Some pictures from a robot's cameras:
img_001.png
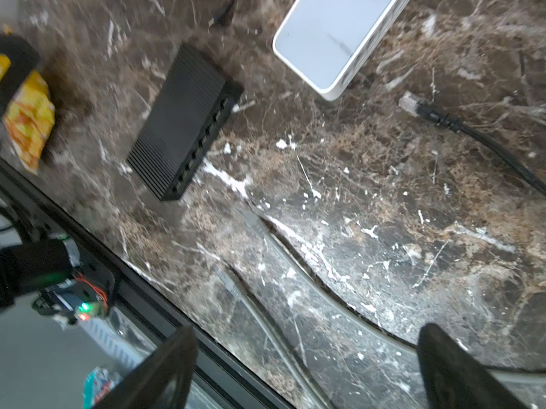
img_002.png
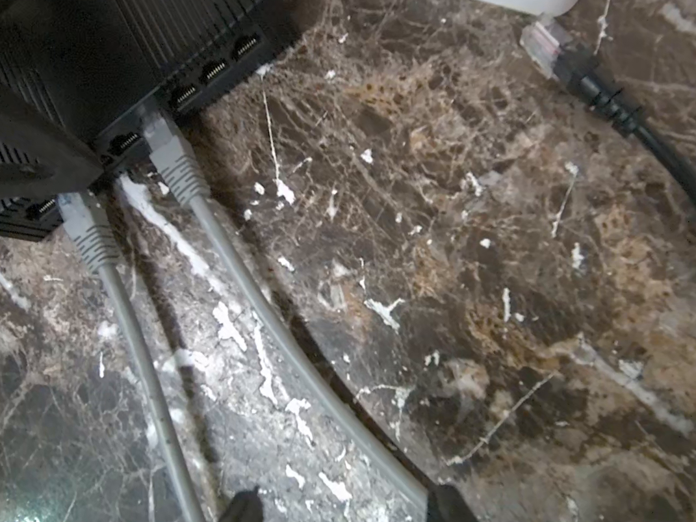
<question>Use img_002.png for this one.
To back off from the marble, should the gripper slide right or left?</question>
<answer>Left.</answer>
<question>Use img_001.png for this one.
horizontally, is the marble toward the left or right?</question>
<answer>Right.</answer>
